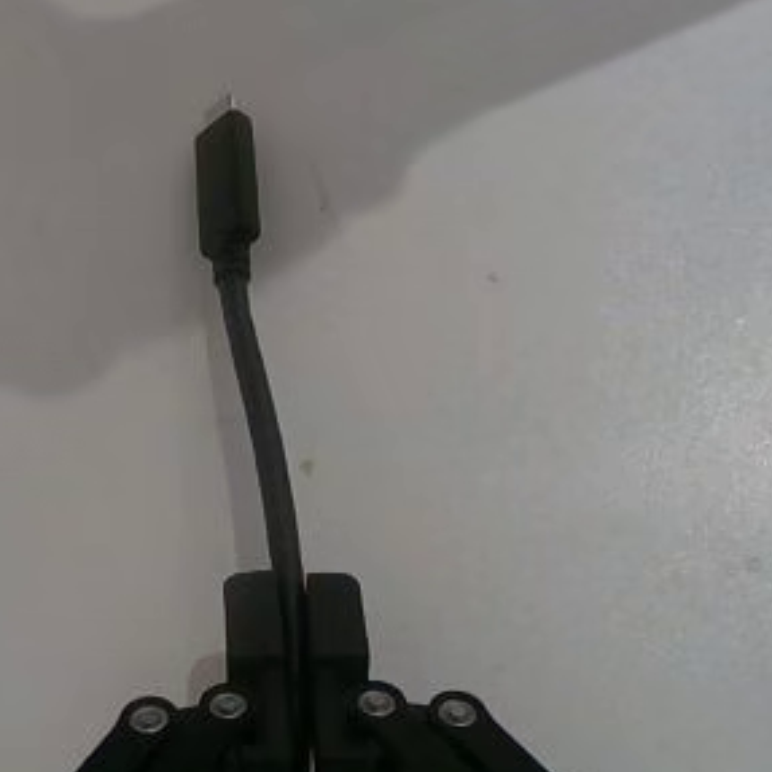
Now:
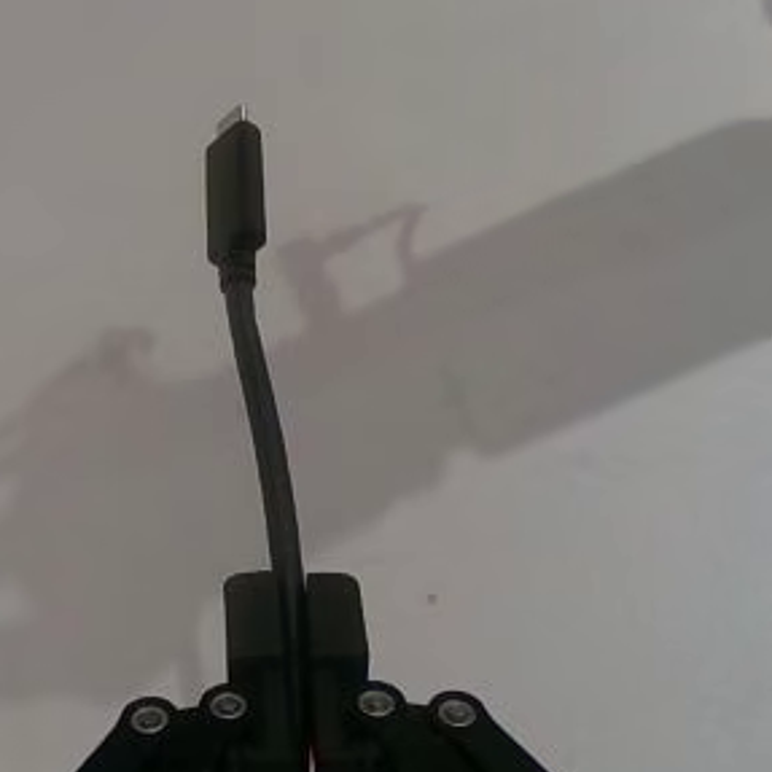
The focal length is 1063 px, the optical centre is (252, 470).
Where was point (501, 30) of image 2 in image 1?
out of view
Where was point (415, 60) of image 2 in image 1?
out of view
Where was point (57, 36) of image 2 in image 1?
out of view
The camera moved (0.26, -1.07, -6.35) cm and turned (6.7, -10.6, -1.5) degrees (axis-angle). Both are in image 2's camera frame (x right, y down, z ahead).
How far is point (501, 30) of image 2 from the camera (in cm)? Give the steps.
Same point in image 1: out of view, so can't triangulate
Depth ≈ 33.0 cm
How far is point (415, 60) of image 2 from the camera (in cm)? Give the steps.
Same point in image 1: out of view, so can't triangulate
Depth ≈ 33.7 cm
